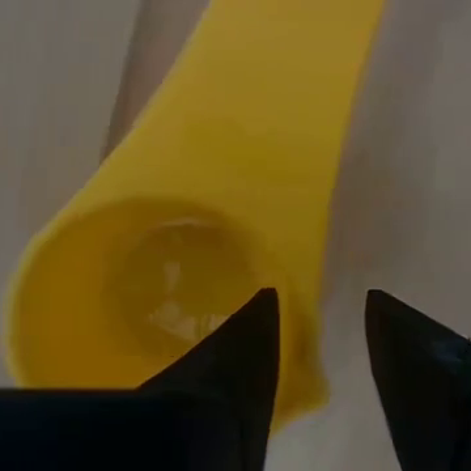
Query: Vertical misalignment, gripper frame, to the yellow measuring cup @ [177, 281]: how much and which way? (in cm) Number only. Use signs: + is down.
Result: -0.8
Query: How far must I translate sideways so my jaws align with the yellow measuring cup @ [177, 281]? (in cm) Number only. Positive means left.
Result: 3.9
